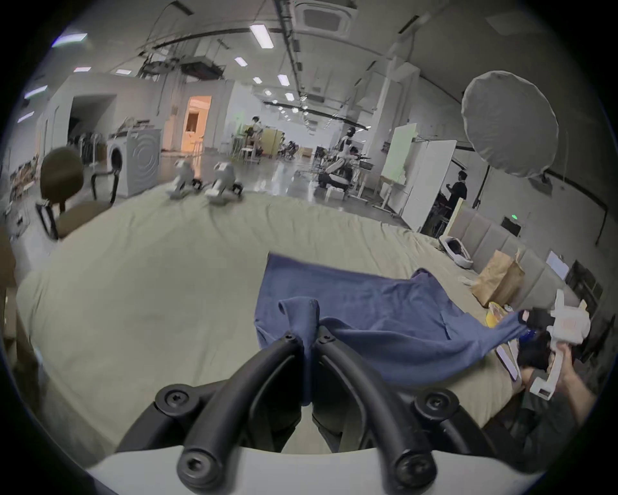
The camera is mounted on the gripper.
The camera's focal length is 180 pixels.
1. Depth-wise, how much farther is the spot at pixel (x=297, y=246) than the spot at pixel (x=180, y=334)?
a) 216 millimeters
b) 342 millimeters
b
2. Estimate depth: the spot at pixel (x=209, y=259).
a) 756 millimeters
b) 408 millimeters
b
3. Measure the straight-line distance from the spot at pixel (x=312, y=221) to the spot at pixel (x=239, y=156).
a) 5319 millimeters
b) 1988 millimeters
c) 8701 millimeters
d) 3252 millimeters
a
4. Straight-line distance, the spot at pixel (x=209, y=259) to the spot at pixel (x=390, y=188)?
a) 1004 millimeters
b) 4407 millimeters
c) 9233 millimeters
d) 2103 millimeters
b
5. Estimate the distance between the camera and the spot at pixel (x=239, y=156).
a) 1272 millimeters
b) 2491 millimeters
c) 4879 millimeters
d) 649 millimeters
c
6. Which one is more in the foreground, the spot at pixel (x=390, y=188) or the spot at pixel (x=312, y=221)?
a) the spot at pixel (x=312, y=221)
b) the spot at pixel (x=390, y=188)
a
7. depth from camera for the spot at pixel (x=408, y=308)
a) 431 millimeters
b) 230 millimeters
c) 123 millimeters
d) 808 millimeters
a
8. Estimate, in the real 3D scene, the distance from the spot at pixel (x=408, y=308) to the spot at pixel (x=180, y=334).
a) 521 millimeters
b) 826 millimeters
c) 1311 millimeters
d) 2080 millimeters
a
